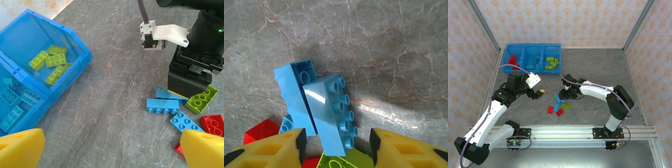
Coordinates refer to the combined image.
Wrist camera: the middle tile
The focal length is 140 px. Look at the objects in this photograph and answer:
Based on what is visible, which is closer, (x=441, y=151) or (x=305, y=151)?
(x=441, y=151)

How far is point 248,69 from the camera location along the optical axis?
168 mm

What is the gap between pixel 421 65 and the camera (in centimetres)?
10.1

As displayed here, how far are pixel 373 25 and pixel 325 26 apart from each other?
41 mm

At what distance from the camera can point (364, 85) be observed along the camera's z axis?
12.1 cm

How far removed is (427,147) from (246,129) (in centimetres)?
22.9

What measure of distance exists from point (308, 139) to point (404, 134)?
104 mm

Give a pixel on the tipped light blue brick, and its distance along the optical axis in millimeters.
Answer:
(294, 92), 111 millimeters

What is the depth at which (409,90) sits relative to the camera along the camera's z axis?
109 mm

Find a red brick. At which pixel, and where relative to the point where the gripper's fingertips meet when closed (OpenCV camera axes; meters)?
(259, 132), offset (-0.091, 0.023, 0.065)

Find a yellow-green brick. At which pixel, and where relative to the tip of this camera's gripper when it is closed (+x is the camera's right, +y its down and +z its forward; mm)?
(339, 163), offset (2, 39, 33)

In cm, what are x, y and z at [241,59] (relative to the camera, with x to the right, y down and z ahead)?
(-11.8, -3.0, 16.8)

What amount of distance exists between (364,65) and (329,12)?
0.176 ft

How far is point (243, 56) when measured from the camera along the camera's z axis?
165mm

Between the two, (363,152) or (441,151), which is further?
(363,152)

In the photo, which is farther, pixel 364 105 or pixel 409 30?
pixel 364 105

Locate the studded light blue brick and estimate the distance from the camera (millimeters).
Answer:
[329,112], 104 millimeters

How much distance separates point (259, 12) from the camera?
14.0cm

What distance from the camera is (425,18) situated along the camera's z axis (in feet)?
0.305

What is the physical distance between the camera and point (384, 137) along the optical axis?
0.074 meters

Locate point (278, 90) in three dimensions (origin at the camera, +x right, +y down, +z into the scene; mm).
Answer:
(-68, 8, 159)
